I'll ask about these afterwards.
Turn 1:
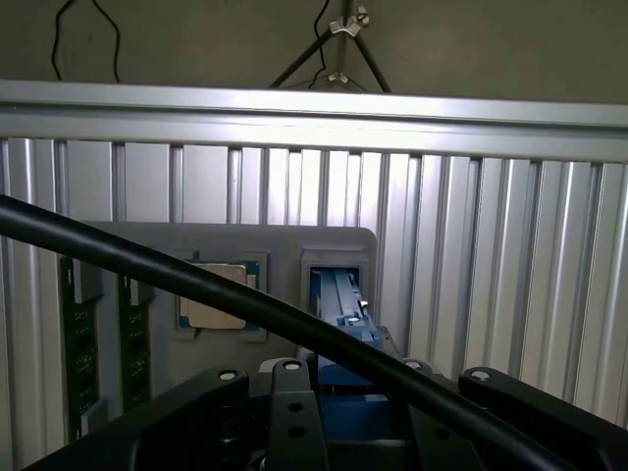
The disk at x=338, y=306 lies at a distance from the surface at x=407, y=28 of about 118.5 cm.
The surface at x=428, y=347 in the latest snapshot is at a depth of 26.8 cm.
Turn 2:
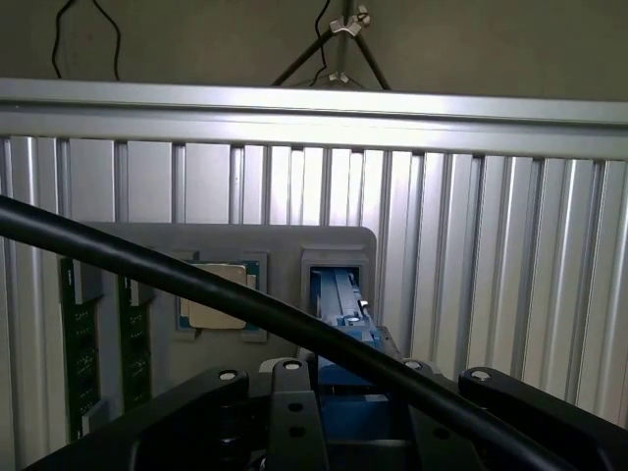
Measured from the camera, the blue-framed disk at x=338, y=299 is 17.1 cm away.
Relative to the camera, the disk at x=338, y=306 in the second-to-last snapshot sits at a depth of 16.2 cm.
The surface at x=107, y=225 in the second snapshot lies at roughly 25.6 cm from the camera.
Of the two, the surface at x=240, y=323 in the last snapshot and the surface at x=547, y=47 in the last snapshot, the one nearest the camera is the surface at x=240, y=323 in the last snapshot.
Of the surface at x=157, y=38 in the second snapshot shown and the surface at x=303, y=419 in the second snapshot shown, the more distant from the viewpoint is the surface at x=157, y=38 in the second snapshot shown.
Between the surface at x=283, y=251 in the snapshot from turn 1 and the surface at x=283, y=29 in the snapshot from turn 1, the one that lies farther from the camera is the surface at x=283, y=29 in the snapshot from turn 1.
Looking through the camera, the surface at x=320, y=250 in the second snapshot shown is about 23.7 cm away.
